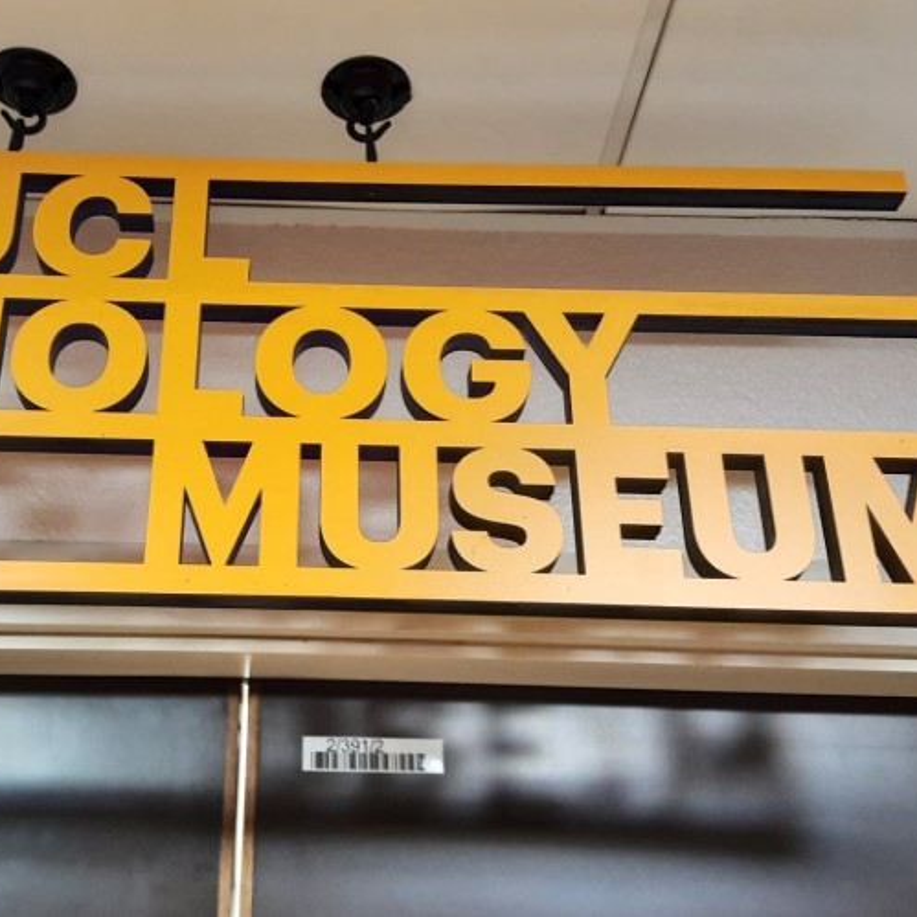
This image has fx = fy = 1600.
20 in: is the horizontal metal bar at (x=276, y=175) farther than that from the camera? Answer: Yes
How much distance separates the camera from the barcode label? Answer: About 36.8 in
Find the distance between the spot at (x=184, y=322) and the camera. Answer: About 35.6 in
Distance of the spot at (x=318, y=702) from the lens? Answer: About 37.2 in
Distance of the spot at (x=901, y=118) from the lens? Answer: About 39.0 in
